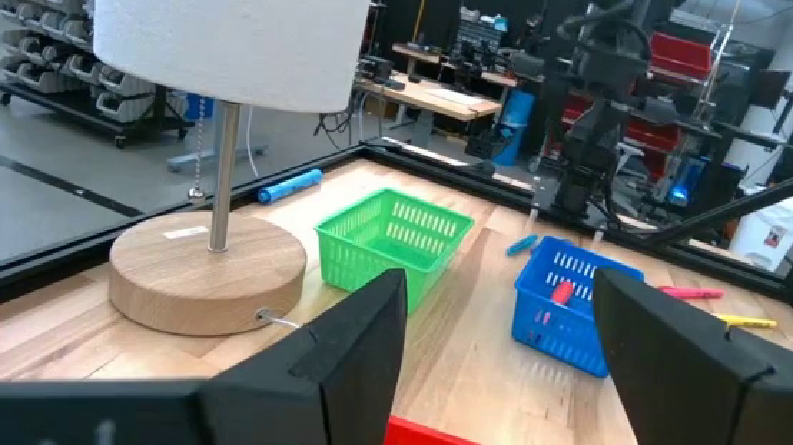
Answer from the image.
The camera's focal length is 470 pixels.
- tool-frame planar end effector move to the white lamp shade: 142 mm left, 67 mm up
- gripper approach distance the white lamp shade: 185 mm
